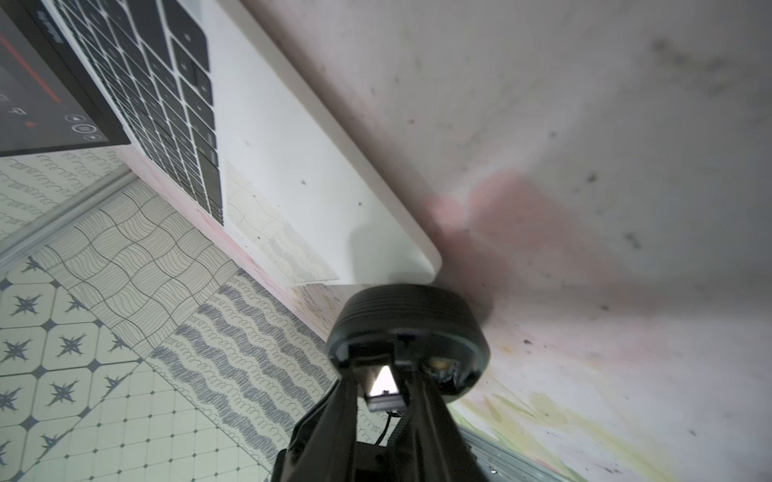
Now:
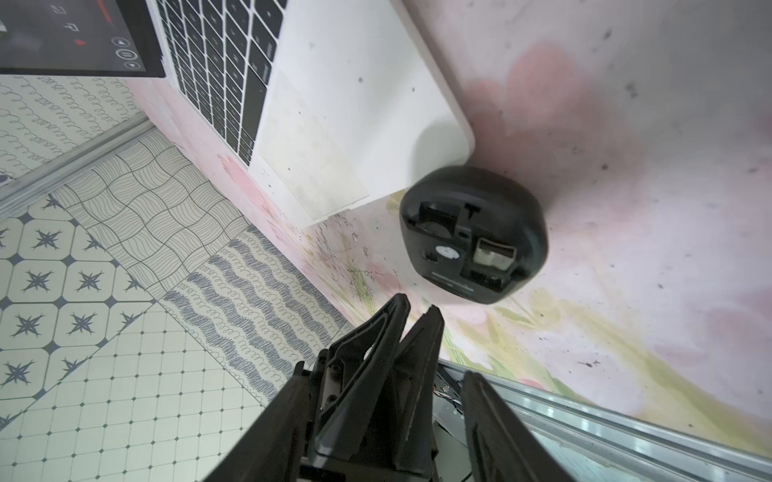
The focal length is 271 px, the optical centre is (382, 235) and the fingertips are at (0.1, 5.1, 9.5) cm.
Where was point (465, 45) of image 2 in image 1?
[412, 156]
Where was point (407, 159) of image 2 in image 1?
[367, 259]
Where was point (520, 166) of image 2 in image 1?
[498, 283]
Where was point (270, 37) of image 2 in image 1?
[208, 129]
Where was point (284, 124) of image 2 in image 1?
[244, 203]
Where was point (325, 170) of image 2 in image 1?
[293, 247]
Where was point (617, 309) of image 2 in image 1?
[638, 437]
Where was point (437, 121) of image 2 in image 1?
[392, 233]
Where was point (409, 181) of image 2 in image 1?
[371, 279]
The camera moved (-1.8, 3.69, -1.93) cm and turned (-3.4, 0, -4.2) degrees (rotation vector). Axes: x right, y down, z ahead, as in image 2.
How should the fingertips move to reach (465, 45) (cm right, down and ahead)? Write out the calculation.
Match in image 1: (412, 156)
Lens distortion: small, but non-square pixels can throw off triangulation
Depth ≈ 9.0 cm
Right of the camera ≈ 2.8 cm
Down from the camera ≈ -5.9 cm
From the fingertips = (right, down, depth) - fingertips = (2.8, -5.9, 9.0) - (0.1, 5.1, 9.5) = (2.7, -11.0, -0.5) cm
If I closed now, would that point be between the fingertips? no
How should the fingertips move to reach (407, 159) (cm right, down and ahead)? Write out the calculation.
Match in image 1: (367, 259)
Lens distortion: small
Without the rotation = (367, 259) rotated by (3.4, 0, 4.2) degrees = (366, 242)
Disparity in y = 242 - 159 = 83 px
Pixels from centre = 242 - 235 = 7 px
Depth = (focal length × move down - pixels from centre × move ahead) / disparity = (271 × 3.69 - 7 × (-1.93)) / 83 = (999.99 - (-13.51)) / 83 = 1013.5 / 83 = 12.2 cm
Right of the camera ≈ 1.1 cm
Down from the camera ≈ -3.2 cm
From the fingertips = (right, down, depth) - fingertips = (1.1, -3.2, 12.2) - (0.1, 5.1, 9.5) = (1.0, -8.3, 2.7) cm
If I closed now, would that point be between the fingertips? no
